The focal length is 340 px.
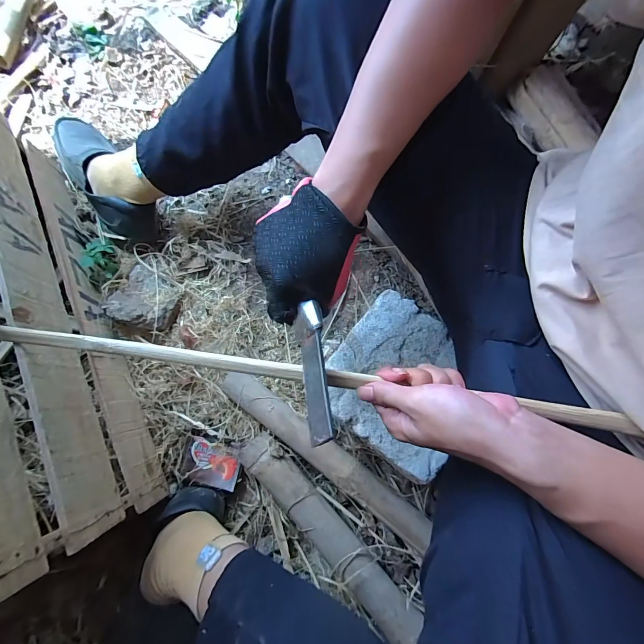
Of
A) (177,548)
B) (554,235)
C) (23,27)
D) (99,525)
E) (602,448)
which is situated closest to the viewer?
(602,448)

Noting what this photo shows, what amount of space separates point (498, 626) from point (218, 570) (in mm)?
283

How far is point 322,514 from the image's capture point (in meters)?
0.483

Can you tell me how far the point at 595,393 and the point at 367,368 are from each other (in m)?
0.243

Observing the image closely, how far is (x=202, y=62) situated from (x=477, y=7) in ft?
1.968

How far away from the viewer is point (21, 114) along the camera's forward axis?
25.05 inches

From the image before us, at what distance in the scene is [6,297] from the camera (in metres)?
0.359

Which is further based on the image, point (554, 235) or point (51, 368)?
point (51, 368)

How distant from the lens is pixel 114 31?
712 millimetres

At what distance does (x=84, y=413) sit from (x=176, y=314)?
20.1 centimetres

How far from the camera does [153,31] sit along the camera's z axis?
687mm

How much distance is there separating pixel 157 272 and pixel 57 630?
0.536m

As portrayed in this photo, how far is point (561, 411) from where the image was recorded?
282mm

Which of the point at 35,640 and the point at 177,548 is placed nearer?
the point at 177,548

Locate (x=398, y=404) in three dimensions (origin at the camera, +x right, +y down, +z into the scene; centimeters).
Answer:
(6.2, 6.7, 27.5)

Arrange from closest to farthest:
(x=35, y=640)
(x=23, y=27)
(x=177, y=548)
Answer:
(x=177, y=548)
(x=35, y=640)
(x=23, y=27)

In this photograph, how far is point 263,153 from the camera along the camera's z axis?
477 millimetres

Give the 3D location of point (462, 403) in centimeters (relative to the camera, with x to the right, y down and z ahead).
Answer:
(10.2, 5.9, 24.7)

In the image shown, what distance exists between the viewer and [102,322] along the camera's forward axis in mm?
532

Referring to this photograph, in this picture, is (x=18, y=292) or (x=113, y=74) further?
(x=113, y=74)

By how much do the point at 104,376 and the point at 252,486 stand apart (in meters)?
0.271

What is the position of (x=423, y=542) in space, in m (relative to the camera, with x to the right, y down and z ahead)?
(0.141, 0.307, 0.473)

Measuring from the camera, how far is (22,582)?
0.828 feet
